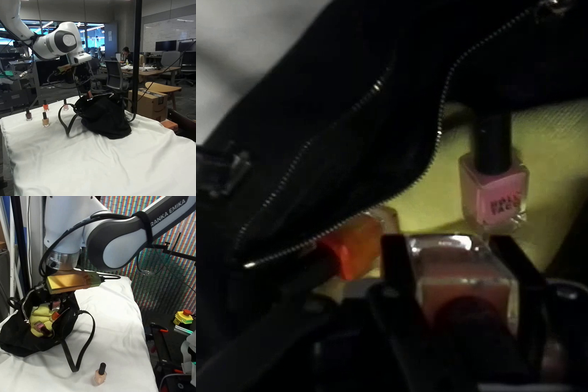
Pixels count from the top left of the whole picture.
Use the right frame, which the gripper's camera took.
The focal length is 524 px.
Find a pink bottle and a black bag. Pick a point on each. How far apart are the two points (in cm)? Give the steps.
Pink bottle: at (494, 197), depth ≈ 26.2 cm
Black bag: at (316, 130), depth ≈ 22.3 cm
Difference in the image plane ≈ 9.1 cm
Depth difference = 26.2 - 22.3 = 3.9 cm
Total distance = √(difference in the image plane² + depth difference²) = √(9.1² + 3.9²) = 9.9 cm
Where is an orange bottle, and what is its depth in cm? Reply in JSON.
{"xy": [358, 248], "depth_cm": 27.7}
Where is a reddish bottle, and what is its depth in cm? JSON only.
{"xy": [462, 282], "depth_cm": 13.7}
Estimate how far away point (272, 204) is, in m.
0.234
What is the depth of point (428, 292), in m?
0.138
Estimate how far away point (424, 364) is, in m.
0.093
